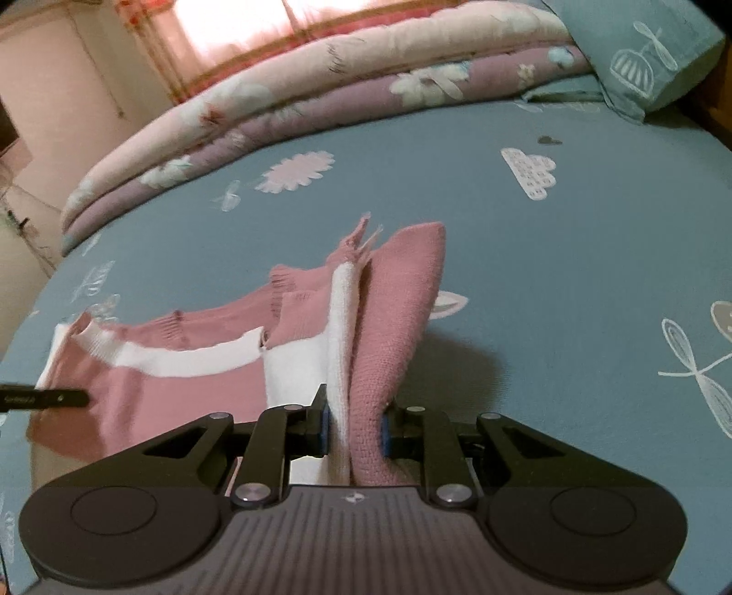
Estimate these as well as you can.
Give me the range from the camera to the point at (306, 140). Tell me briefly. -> Around 660 mm.
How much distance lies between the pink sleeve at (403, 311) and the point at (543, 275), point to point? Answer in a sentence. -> That's roughly 177 mm.
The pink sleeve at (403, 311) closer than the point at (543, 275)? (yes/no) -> yes
